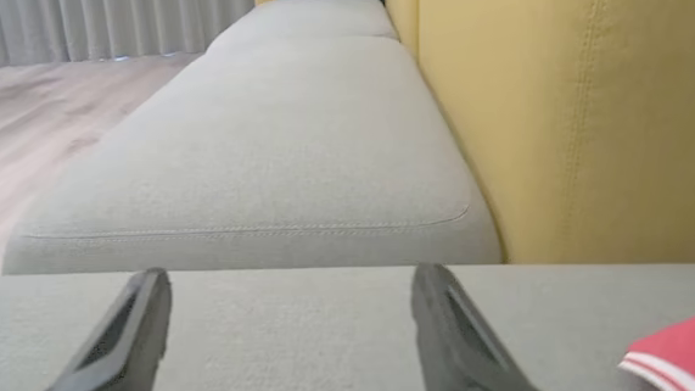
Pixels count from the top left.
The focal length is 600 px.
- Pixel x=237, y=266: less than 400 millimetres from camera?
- Nope.
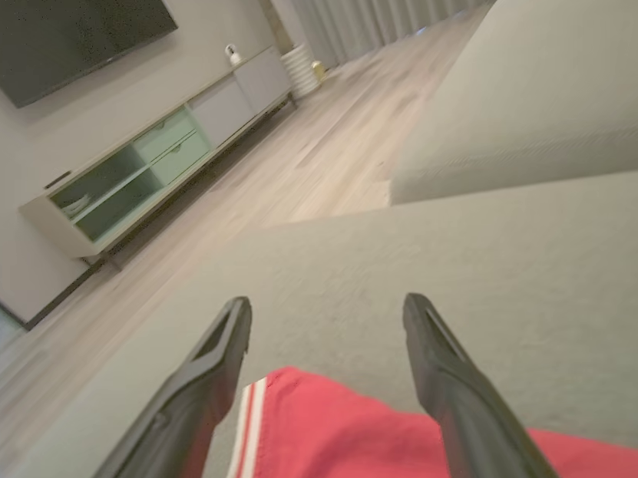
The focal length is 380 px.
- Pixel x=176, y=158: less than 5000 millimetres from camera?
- Yep.
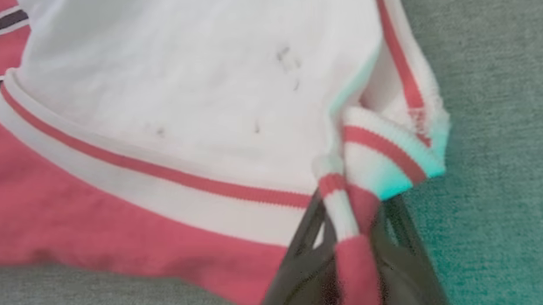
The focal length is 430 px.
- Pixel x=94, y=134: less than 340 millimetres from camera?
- Yep.
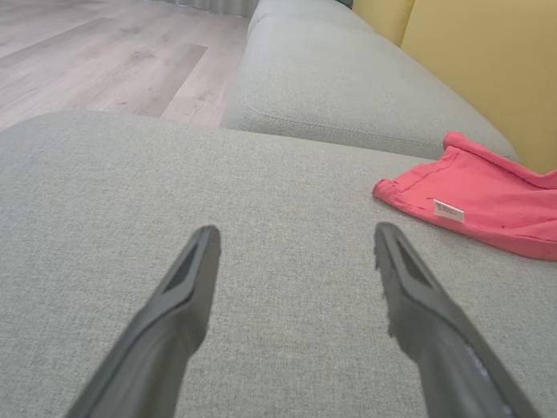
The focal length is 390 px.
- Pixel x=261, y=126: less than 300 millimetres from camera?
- Nope.
